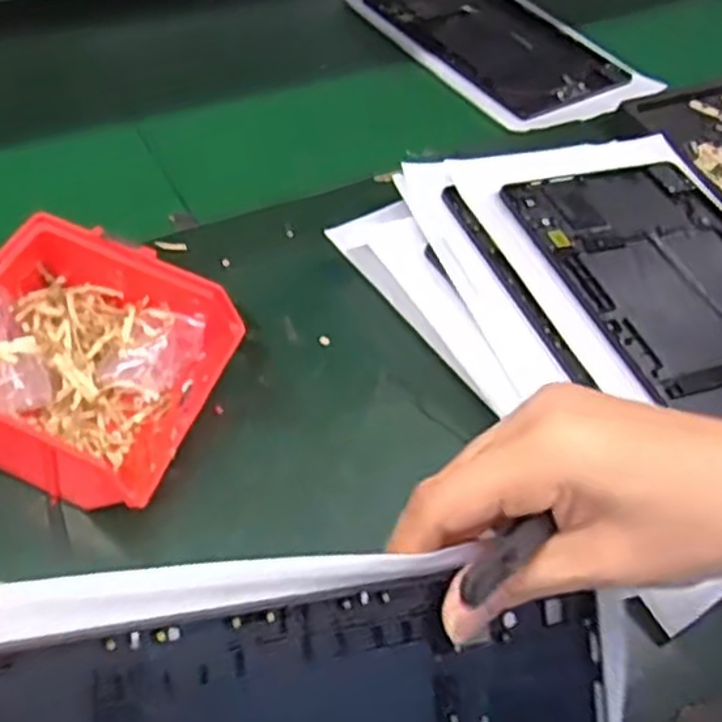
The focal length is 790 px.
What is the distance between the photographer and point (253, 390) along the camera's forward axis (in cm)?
46.4

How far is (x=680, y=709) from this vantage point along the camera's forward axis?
417 mm

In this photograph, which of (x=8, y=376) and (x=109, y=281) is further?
(x=109, y=281)

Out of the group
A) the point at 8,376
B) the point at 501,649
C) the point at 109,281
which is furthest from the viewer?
the point at 109,281

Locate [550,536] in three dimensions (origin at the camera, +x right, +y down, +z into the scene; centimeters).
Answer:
(5.9, 5.4, 27.3)

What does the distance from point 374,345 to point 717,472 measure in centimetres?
26.4

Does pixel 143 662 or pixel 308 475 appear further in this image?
pixel 308 475

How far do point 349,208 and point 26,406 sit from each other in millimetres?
263

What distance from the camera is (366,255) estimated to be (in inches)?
20.31

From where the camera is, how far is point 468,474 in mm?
265

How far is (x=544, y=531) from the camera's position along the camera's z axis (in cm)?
27.0

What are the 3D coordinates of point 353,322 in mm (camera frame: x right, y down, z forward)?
(-6, -26, 508)

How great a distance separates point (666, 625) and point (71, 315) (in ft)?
1.115

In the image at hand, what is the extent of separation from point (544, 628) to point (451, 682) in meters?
0.042

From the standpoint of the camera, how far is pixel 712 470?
0.261 meters

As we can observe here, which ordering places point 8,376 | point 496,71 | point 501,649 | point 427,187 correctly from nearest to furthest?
1. point 501,649
2. point 8,376
3. point 427,187
4. point 496,71

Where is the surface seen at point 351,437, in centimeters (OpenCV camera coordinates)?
(-0.7, 4.1, 45.9)

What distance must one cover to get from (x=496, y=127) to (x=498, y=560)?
0.519 metres

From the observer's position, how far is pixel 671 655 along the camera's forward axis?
1.395 ft

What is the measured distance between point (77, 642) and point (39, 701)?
0.016 metres

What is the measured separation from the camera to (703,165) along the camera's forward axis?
669 millimetres

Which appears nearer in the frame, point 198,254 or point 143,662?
point 143,662

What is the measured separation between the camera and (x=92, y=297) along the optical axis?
436 mm
